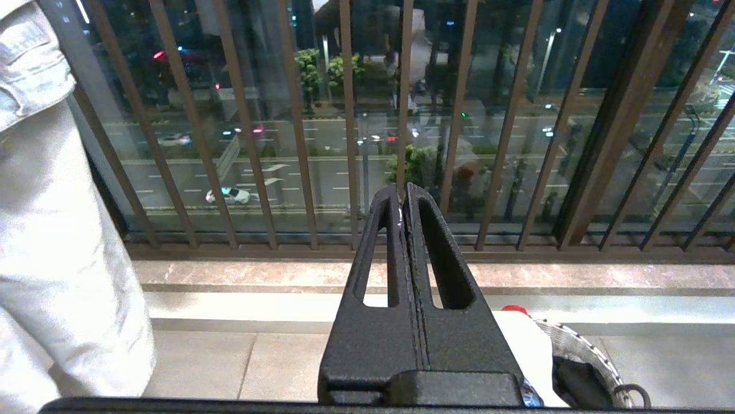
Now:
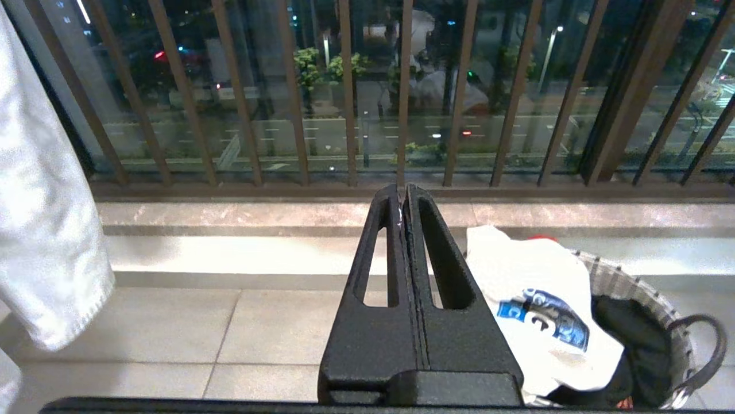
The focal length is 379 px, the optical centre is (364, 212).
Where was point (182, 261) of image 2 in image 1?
[204, 309]
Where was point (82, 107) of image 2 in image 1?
[123, 187]
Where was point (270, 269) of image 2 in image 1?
[282, 316]
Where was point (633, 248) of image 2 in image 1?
[600, 301]
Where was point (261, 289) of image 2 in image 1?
[274, 332]
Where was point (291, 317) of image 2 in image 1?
[301, 360]
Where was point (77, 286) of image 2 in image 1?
[137, 364]
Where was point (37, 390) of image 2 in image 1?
out of view
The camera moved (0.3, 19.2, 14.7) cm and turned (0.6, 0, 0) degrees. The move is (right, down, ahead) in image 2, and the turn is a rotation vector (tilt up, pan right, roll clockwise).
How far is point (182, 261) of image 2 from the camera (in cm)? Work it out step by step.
In image 1: (204, 309)
Lens distortion: small
Corrected for the turn = (204, 309) rotated by (-0.6, 0, 0) degrees = (204, 313)
Shift in y = 313 - 261 = 52 px
Pixels from centre = 313 - 212 = 101 px
Depth = (focal length * move down - pixels from centre * move ahead) / shift = (379 * 19.2 - 101 * 14.7) / 52 = (7276.8 - 1484.7) / 52 = 5792.1 / 52 = 111.4 cm
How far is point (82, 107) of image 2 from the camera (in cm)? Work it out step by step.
In image 1: (123, 187)
Lens distortion: small
Corrected for the turn = (123, 187) rotated by (-0.6, 0, 0) degrees = (123, 191)
Shift in y = 191 - 107 = 84 px
Pixels from centre = 191 - 212 = -21 px
Depth = (focal length * move down - pixels from centre * move ahead) / shift = (379 * 19.2 - (-21) * 14.7) / 84 = (7276.8 - (-308.7)) / 84 = 7585.5 / 84 = 90.3 cm
